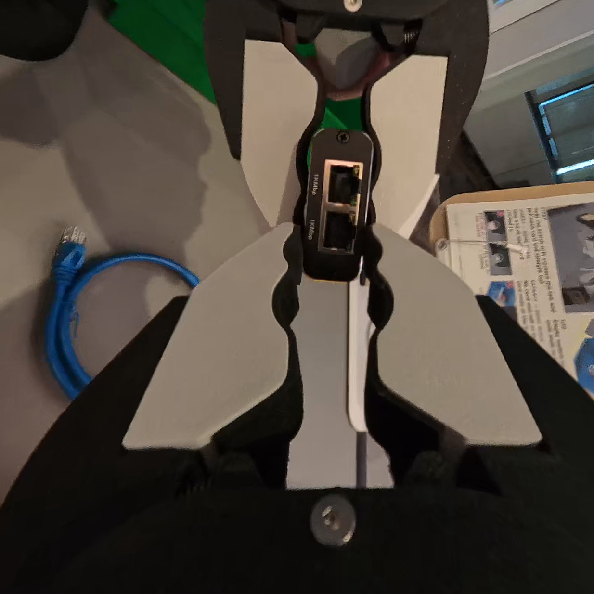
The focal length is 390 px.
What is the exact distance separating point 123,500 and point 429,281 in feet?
0.245

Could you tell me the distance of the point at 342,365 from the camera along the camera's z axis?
0.496 metres

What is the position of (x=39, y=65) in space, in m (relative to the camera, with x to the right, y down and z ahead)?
(-0.176, -0.161, 0.272)

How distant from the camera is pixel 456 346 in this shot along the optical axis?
79mm

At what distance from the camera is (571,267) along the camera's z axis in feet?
1.284

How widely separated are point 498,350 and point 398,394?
2.5cm

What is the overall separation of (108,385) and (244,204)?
342 millimetres

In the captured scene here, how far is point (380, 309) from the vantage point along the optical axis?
0.098 metres

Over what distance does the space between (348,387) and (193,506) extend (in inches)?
17.75

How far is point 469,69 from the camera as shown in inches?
4.77

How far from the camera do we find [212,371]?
80 millimetres

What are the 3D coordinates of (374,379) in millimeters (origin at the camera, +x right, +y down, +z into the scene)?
(15, 15, 75)

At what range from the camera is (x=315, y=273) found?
0.450 ft

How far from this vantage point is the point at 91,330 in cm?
28.5

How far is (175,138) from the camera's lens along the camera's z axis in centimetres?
34.8

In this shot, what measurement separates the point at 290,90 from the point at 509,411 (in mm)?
117

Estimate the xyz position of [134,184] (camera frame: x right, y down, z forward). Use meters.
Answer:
(-0.126, -0.091, 0.316)
